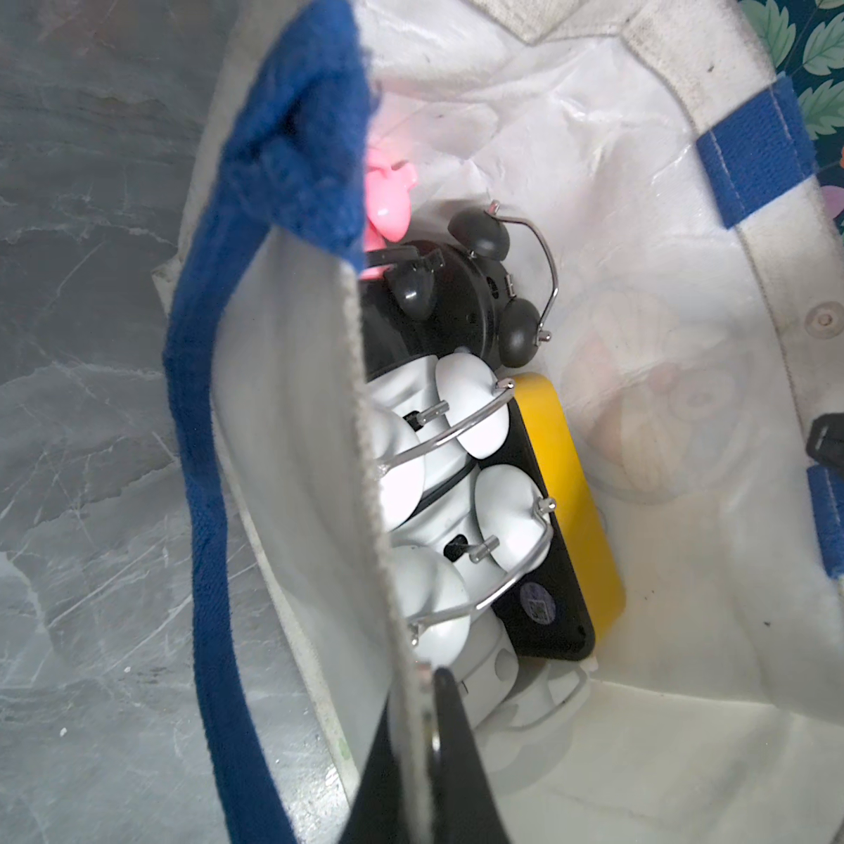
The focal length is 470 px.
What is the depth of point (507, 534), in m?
0.211
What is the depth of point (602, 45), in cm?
16.4
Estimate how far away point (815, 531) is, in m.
0.188
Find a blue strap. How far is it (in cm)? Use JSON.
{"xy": [757, 150], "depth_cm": 17.9}
